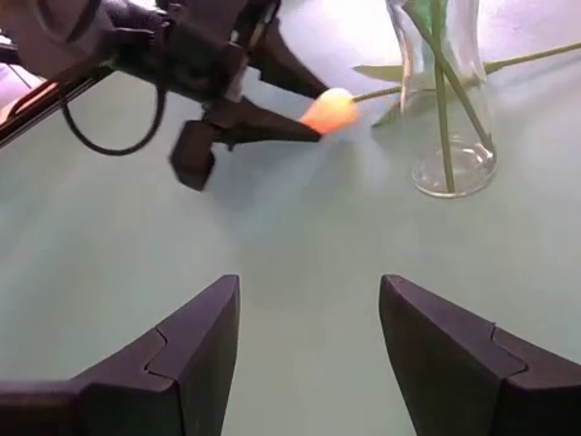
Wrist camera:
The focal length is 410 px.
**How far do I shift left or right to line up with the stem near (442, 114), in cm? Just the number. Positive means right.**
+8.3

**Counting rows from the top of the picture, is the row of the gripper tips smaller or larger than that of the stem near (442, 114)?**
Larger.

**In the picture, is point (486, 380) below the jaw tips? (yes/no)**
Yes.

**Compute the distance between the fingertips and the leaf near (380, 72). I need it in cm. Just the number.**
31.3

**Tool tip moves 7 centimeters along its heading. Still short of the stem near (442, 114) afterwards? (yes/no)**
Yes.

